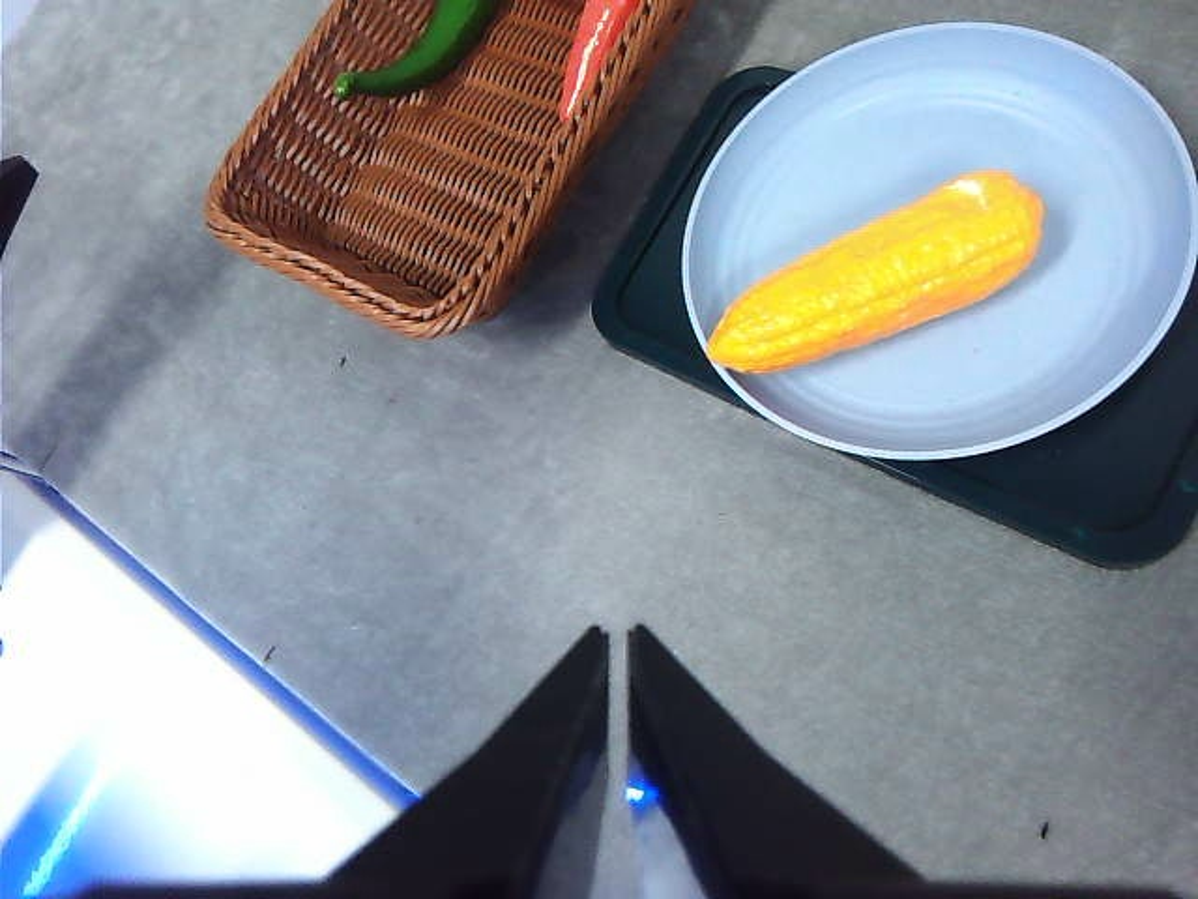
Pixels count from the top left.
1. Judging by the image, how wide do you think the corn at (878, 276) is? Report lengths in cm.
~4.5 centimeters
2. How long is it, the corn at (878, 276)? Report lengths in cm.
~13.5 centimeters
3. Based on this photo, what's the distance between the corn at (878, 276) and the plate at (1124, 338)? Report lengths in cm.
~9.3 centimeters
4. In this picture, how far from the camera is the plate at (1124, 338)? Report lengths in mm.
~317 millimeters
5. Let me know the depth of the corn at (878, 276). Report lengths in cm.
~32.6 centimeters
